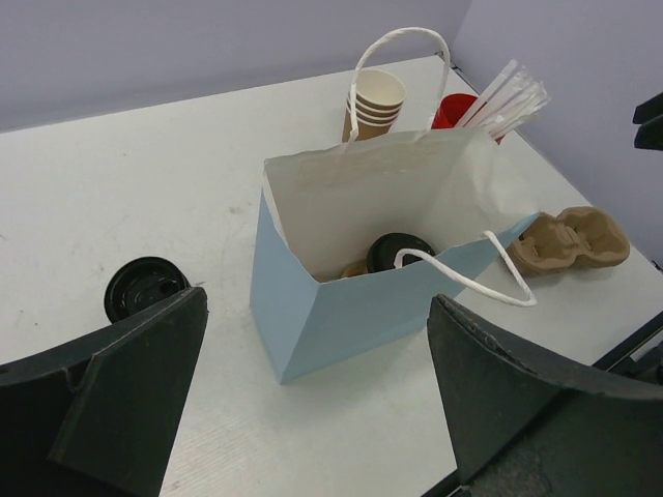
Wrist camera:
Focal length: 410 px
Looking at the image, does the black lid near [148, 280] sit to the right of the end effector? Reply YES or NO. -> NO
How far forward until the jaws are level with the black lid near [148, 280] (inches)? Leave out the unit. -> 7.4
